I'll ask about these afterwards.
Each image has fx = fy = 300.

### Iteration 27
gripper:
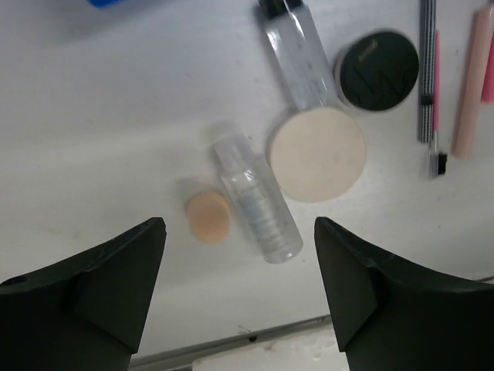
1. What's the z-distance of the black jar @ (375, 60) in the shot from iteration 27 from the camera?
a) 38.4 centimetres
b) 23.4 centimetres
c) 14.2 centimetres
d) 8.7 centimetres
b) 23.4 centimetres

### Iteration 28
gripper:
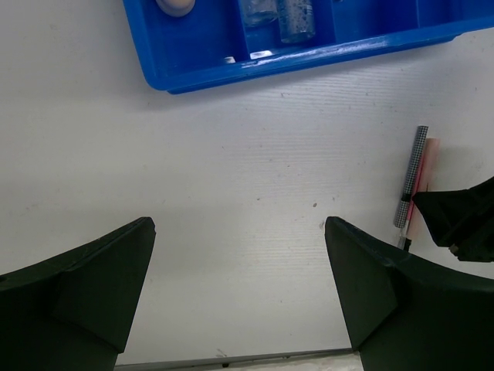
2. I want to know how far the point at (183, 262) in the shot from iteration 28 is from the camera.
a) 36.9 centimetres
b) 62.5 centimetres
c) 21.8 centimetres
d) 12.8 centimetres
a) 36.9 centimetres
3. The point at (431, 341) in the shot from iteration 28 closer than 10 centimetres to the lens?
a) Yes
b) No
a) Yes

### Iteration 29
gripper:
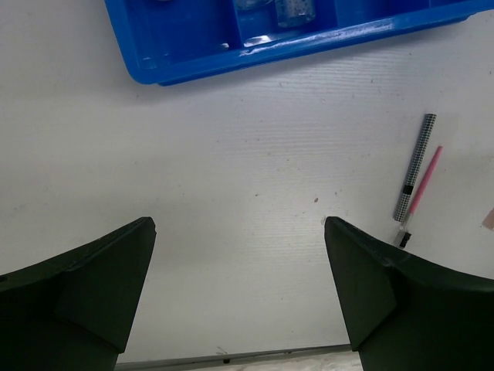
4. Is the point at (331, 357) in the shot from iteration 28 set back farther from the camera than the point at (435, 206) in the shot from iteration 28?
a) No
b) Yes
b) Yes
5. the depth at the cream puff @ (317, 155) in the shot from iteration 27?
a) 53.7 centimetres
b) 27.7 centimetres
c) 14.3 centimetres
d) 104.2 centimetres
b) 27.7 centimetres

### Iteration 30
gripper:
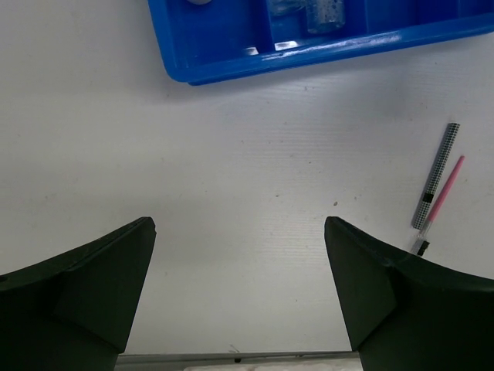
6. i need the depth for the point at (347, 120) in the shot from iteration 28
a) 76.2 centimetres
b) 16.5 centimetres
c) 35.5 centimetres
c) 35.5 centimetres
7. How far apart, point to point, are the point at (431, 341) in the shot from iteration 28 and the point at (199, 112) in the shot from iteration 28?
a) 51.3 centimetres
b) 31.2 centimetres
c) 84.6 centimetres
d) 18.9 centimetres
b) 31.2 centimetres

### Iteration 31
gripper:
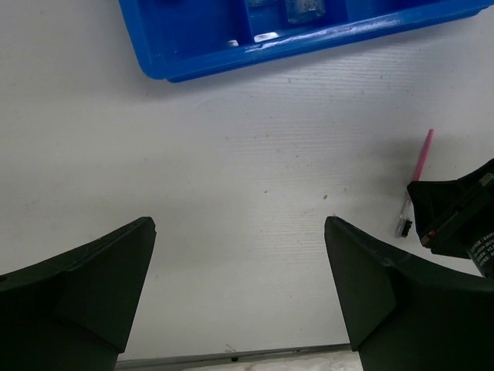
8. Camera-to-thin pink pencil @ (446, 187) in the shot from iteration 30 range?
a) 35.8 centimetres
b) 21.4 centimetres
a) 35.8 centimetres
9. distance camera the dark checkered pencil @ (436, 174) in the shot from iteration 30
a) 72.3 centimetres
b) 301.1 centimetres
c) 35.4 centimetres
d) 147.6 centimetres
c) 35.4 centimetres
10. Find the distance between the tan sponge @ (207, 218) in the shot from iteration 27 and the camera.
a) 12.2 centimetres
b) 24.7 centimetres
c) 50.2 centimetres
b) 24.7 centimetres
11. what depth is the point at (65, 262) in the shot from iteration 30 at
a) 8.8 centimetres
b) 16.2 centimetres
a) 8.8 centimetres
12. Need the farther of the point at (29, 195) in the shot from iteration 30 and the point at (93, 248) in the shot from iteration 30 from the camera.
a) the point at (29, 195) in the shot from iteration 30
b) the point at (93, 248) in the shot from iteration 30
a) the point at (29, 195) in the shot from iteration 30
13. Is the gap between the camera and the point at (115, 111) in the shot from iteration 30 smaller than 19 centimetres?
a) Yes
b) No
b) No
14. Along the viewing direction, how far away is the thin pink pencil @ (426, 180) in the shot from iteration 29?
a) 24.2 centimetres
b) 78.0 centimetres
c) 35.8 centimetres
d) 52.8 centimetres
c) 35.8 centimetres
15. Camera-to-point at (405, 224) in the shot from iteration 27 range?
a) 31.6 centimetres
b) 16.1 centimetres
a) 31.6 centimetres
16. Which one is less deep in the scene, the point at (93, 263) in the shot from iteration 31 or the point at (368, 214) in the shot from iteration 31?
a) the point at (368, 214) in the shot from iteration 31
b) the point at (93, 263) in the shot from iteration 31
b) the point at (93, 263) in the shot from iteration 31
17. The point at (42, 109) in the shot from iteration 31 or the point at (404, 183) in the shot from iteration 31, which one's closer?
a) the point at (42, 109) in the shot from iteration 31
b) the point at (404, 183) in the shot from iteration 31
a) the point at (42, 109) in the shot from iteration 31
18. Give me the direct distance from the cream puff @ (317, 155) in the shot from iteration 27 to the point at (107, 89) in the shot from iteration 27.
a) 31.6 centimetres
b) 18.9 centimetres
b) 18.9 centimetres
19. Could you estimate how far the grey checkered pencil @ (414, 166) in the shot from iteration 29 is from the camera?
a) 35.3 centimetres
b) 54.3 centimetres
a) 35.3 centimetres
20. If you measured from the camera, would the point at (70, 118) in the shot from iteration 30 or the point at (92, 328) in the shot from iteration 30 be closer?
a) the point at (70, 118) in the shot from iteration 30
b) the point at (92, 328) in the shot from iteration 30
b) the point at (92, 328) in the shot from iteration 30
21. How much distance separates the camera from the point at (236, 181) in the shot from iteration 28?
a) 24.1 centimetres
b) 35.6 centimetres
b) 35.6 centimetres
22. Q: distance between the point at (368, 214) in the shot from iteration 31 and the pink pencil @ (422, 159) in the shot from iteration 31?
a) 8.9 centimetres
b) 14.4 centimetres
a) 8.9 centimetres
